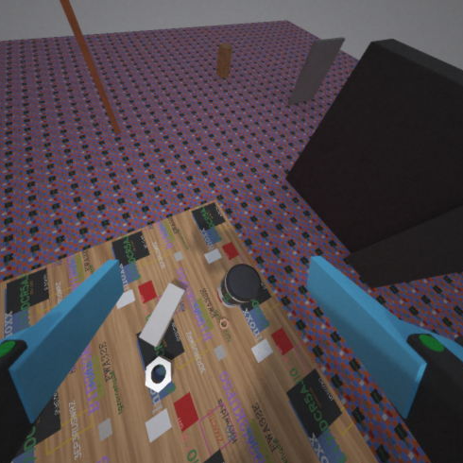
Distance, please: fingertips to the nut at pixel (x=151, y=378). Answer in a sentence.
I'd put it at 31.3 cm.
How does the arm need to move the fingertips, in the gripper frame, to reach the block at pixel (x=162, y=315)? Answer in a sentence.
It needs 9.0 cm left, 20.1 cm down and 17.8 cm forward.
In the wrist cam, what up/down offset separates the end effector's pointing axis from the nut at pixel (x=227, y=323)? Answer in a sentence.
Move 23.1 cm down.
by how far is the surface at (x=297, y=385) above or below the gripper axis in the wrist cam image
Tell me briefly.
Estimate: 30.8 cm down.
Report fingertip-to-surface at (x=247, y=388) range. Tell me briefly.
Around 33.5 cm, I'd say.
I need the distance from the fingertips to the can at pixel (x=239, y=285). Answer in a sentence.
It measures 17.7 cm.
If I'm the end effector, what's the offset to the surface at (x=83, y=356) from my fingertips? Answer in a sentence.
That's 22.0 cm left, 25.7 cm down and 14.6 cm forward.
What's the approach distance from the fingertips to the nut at pixel (x=227, y=323)? Tell me briefly.
The nut at pixel (x=227, y=323): 18.8 cm.
